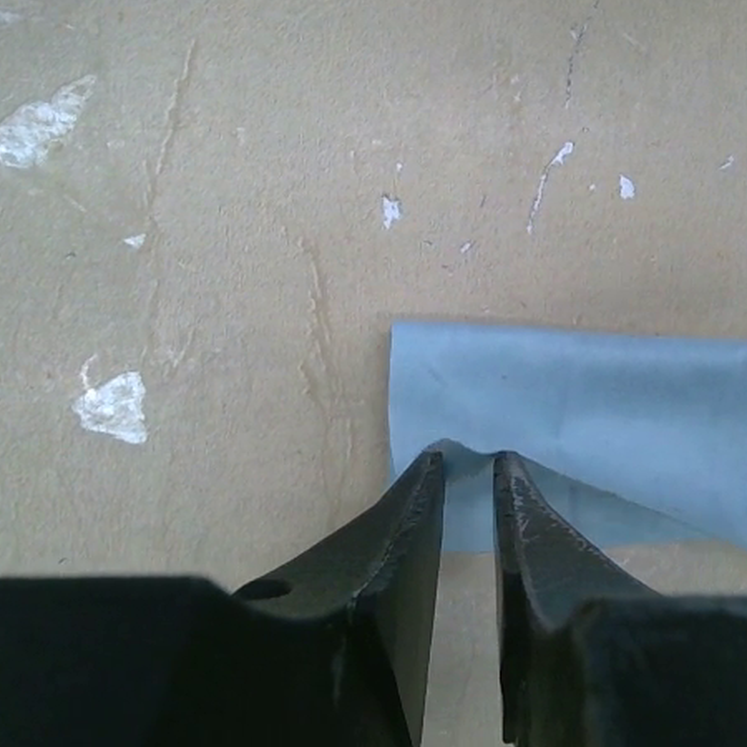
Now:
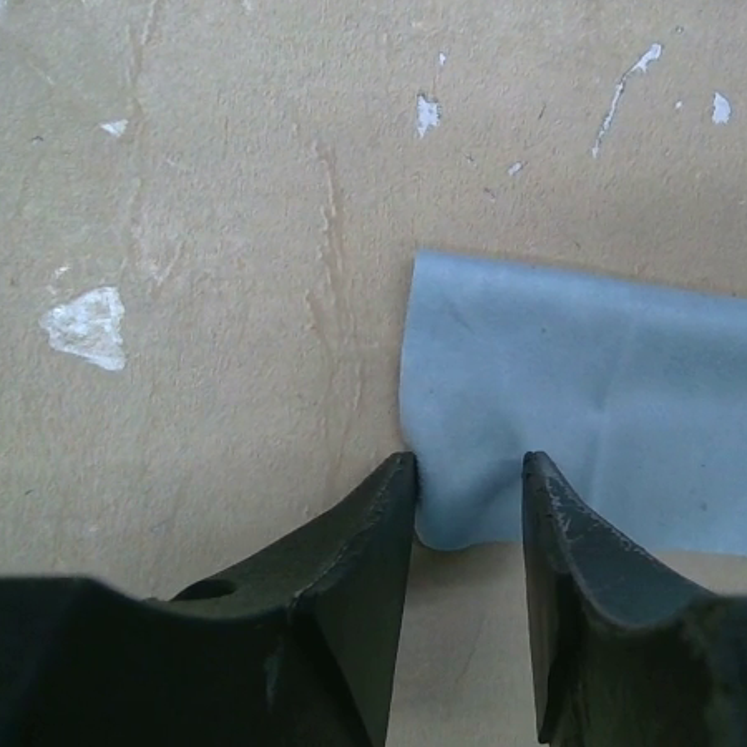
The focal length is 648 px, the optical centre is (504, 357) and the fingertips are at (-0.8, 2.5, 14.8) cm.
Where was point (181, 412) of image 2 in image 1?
[197, 475]
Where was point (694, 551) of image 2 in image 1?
[656, 554]
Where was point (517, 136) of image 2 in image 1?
[464, 222]
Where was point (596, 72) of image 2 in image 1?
[523, 167]
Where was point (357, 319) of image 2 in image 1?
[345, 381]
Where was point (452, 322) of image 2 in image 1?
[428, 377]
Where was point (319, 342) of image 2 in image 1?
[314, 404]
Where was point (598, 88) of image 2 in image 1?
[526, 179]
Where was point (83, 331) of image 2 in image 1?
[110, 411]
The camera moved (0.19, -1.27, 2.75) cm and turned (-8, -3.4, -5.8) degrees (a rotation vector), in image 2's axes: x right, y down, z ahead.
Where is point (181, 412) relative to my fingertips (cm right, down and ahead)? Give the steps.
In image 1: (197, 475)
Lens distortion: small
With the camera's turn undone = (197, 475) rotated by (8, 3.4, 5.8) degrees = (241, 353)
Disparity in x = 241 - 181 = 60 px
Pixels from centre = 241 - 504 = -263 px
Depth = (focal length * move right - pixels from centre * move ahead) / disparity = (648 * 0.19 - (-263) * 2.75) / 60 = (123.12 - (-723.25)) / 60 = 846.37 / 60 = 14.1 cm
Right of the camera = (x - centre x) * depth / focal length = (181 - 504) * 14.1 / 648 = -7.0 cm
Down from the camera = (y - centre y) * depth / focal length = (412 - 357) * 14.1 / 648 = 1.2 cm
From the fingertips = (right, down, depth) - fingertips = (-7.0, 1.2, 14.1) - (-0.8, 2.5, 14.8) = (-6.2, -1.3, -0.7) cm
Between the fingers? no
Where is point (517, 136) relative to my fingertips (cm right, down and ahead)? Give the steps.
In image 1: (464, 222)
Lens distortion: small
With the camera's turn undone = (464, 222) rotated by (8, 3.4, 5.8) degrees = (521, 123)
Disparity in y = 123 - 136 = -13 px
Pixels from centre = 123 - 357 = -234 px
Depth = (focal length * move down - pixels from centre * move ahead) / disparity = (648 * (-1.27) - (-234) * 2.75) / (-13) = (-822.96 - (-643.5)) / (-13) = -179.46 / (-13) = 13.8 cm
Right of the camera = (x - centre x) * depth / focal length = (517 - 504) * 13.8 / 648 = 0.3 cm
Down from the camera = (y - centre y) * depth / focal length = (136 - 357) * 13.8 / 648 = -4.7 cm
From the fingertips = (right, down, depth) - fingertips = (0.3, -4.7, 13.8) - (-0.8, 2.5, 14.8) = (1.1, -7.2, -1.0) cm
Between the fingers? no
